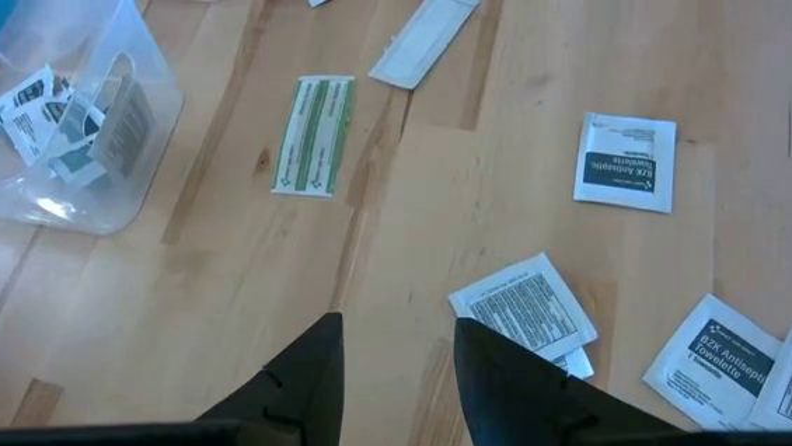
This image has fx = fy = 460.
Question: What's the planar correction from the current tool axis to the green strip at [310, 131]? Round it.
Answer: Left 4 cm / up 3 cm.

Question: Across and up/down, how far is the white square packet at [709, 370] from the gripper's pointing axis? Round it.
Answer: Right 15 cm / down 7 cm.

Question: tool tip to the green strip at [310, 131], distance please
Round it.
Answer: 21 cm.

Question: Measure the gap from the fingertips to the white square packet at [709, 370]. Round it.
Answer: 19 cm.

